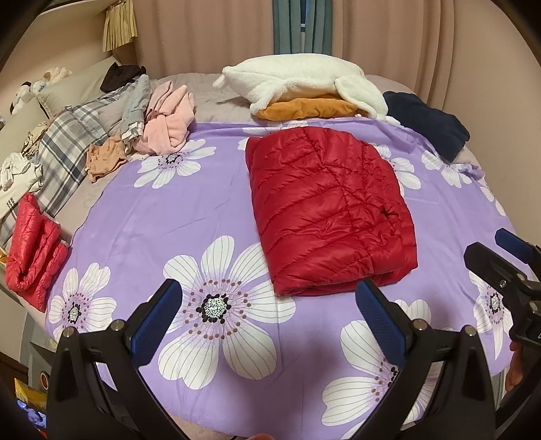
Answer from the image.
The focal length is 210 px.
Give me the range from the camera to the spot at (352,120). (in cm) Number only.
53.1

Of the spot at (393,290) and the spot at (228,204), is the latter farther from the camera?
Yes.

Does the spot at (357,238) sit beyond the 40 centimetres mark from the camera?
No.

From this vantage point, how far off is the spot at (159,310), in cm? Number only.
8.0

How far back from the lens is the spot at (192,104), in cm? Number only.
59.1

What is the distance between the camera and the spot at (197,177), in cm? Number only.
47.9

